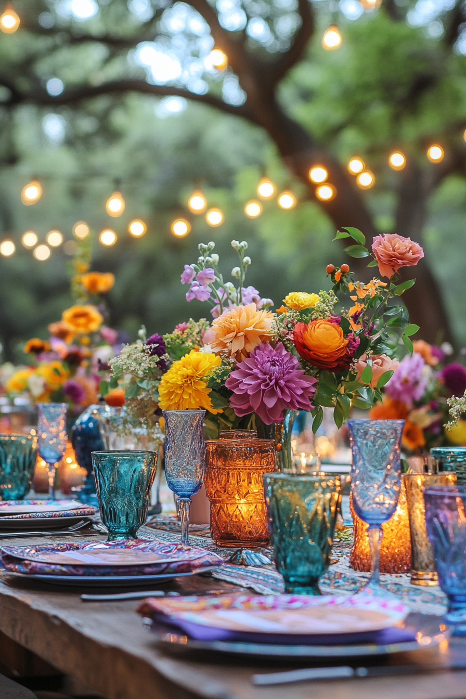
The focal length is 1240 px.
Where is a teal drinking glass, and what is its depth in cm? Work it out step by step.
Pixel: (302, 526)
Edge pixels: (301, 475), (302, 593)
Span in pixels = sqrt((302 - 301)^2 + (593 - 475)^2) = 118 px
Real span: about 11.8 cm
Depth = focal length * real span / span in pixels = 1240 * 11.8 / 118 = 124.0 cm
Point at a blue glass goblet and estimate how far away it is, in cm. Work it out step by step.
Pixel: (375, 481)
Edge pixels: (374, 593), (376, 420)
Span in pixels = sqrt((376 - 374)^2 + (593 - 420)^2) = 173 px
Real span: about 18.0 cm
Depth = focal length * real span / span in pixels = 1240 * 18.0 / 173 = 129.0 cm
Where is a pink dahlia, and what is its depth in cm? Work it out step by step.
Pixel: (270, 384)
Edge pixels: (225, 385), (315, 382)
Span in pixels = sqrt((315 - 225)^2 + (385 - 382)^2) = 90 px
Real span: about 11.2 cm
Depth = focal length * real span / span in pixels = 1240 * 11.2 / 90 = 154.3 cm
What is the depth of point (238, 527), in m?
1.53
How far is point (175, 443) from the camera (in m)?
1.47
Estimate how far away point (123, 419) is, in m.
1.84
